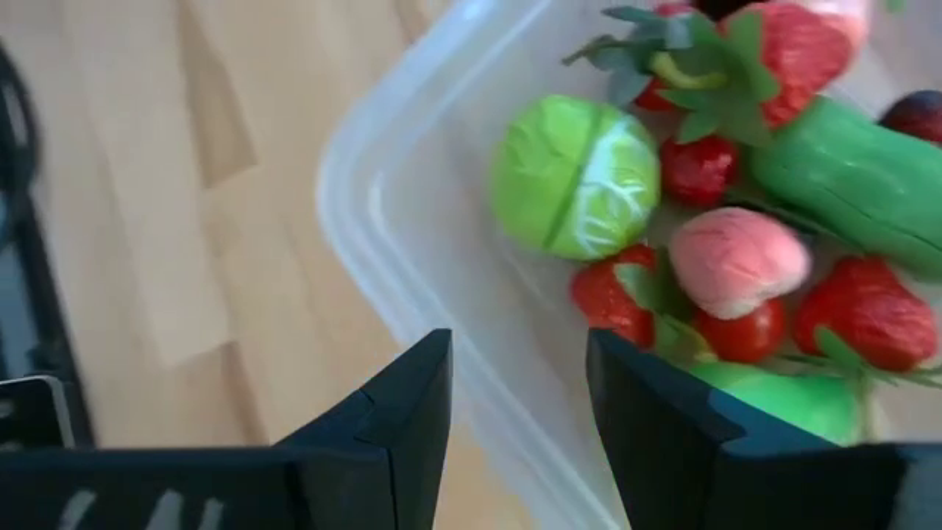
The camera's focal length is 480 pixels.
Prompt: Is the green cabbage-like ball at x=573, y=175 still farther away than 2 cm along the line the tool tip is pointing?
(1) Yes (2) No
Response: 1

Prompt: What's the vertical misalignment between the gripper heading and the green cabbage-like ball at x=573, y=175, seen in the wrist cam?
(1) up 3 cm (2) down 3 cm
Response: 1

